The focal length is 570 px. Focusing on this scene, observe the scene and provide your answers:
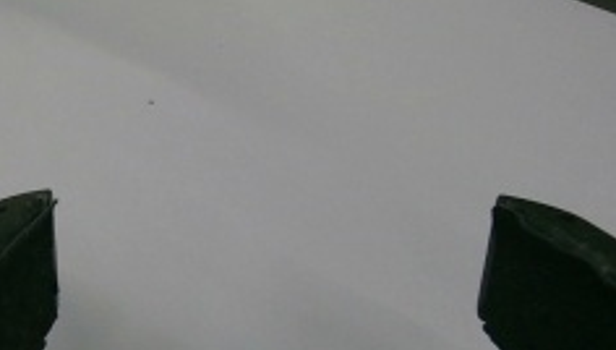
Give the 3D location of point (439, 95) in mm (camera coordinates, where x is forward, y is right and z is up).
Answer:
(266, 57, 35)

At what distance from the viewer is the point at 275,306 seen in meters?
0.154

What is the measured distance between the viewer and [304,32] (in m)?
0.278

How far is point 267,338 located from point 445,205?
3.56 inches

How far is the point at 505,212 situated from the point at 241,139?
4.79 inches

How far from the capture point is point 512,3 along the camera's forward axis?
383 mm

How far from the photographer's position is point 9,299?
7.0 centimetres

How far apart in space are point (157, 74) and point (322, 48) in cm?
8.6

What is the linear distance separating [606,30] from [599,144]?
0.154 metres

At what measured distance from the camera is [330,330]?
0.504 ft

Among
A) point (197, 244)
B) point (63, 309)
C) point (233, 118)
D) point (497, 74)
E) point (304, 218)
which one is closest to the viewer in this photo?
point (63, 309)

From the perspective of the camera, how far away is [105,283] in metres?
0.142

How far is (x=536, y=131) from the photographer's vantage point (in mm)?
264

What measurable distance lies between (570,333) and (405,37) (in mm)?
237

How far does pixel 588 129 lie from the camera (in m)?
0.279

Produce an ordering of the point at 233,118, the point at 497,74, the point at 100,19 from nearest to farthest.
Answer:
1. the point at 233,118
2. the point at 100,19
3. the point at 497,74

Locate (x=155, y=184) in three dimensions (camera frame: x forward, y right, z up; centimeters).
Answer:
(17.3, -4.8, -0.3)

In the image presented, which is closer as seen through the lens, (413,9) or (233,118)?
(233,118)

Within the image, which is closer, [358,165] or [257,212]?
[257,212]

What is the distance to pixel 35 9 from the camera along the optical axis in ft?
0.744

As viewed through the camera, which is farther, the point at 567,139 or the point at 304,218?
the point at 567,139

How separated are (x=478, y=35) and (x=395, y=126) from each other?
124 mm

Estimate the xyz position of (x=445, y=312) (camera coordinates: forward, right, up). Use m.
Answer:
(0.171, 0.038, -0.039)
